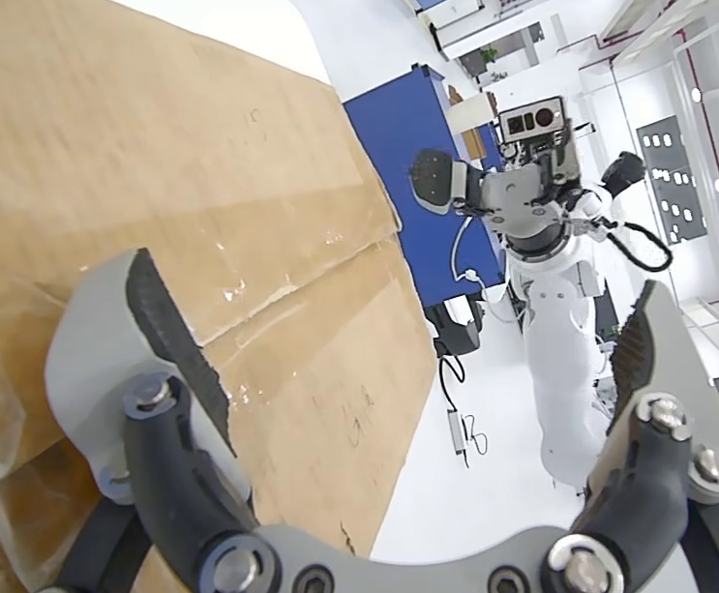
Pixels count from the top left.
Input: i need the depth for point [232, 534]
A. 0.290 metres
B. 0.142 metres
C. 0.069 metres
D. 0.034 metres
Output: C
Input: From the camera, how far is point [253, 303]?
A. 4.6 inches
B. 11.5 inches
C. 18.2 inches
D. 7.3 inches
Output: D
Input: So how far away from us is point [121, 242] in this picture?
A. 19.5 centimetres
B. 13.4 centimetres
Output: B
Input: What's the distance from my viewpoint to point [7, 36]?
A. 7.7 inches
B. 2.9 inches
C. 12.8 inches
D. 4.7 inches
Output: D
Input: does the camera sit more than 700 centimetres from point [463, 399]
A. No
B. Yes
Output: A
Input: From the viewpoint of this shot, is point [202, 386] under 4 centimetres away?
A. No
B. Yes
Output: A
